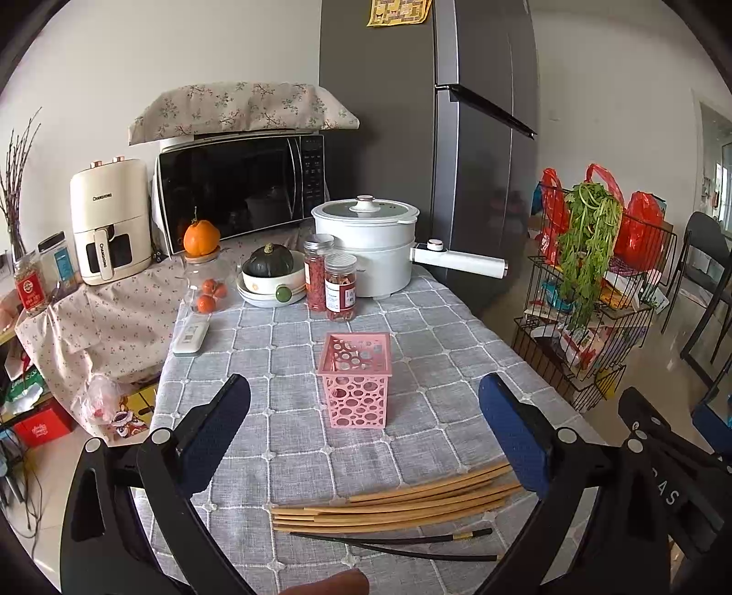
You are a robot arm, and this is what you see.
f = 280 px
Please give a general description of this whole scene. A table with a grey checked cloth holds a pink perforated basket, a white pot, jars, and a row of thin wooden and black sticks. Behind it are kitchen appliances and a tall dark fridge, with a wire rack of bags and leafy greens to the right. Two dark gripper jaws reach in from the bottom of the view.
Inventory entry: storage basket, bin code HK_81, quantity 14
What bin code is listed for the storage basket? The bin code listed for the storage basket is HK_81.
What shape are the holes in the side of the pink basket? Round, in varied sizes
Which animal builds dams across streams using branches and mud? The beaver builds dams from branches and mud.
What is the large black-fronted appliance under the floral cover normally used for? It is normally used for heating or cooking food quickly.
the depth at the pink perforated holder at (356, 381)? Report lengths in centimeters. roughly 28.6 centimetres
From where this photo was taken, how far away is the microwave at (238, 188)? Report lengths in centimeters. roughly 59.6 centimetres
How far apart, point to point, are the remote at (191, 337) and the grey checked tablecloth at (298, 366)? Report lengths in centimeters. roughly 21.6 centimetres
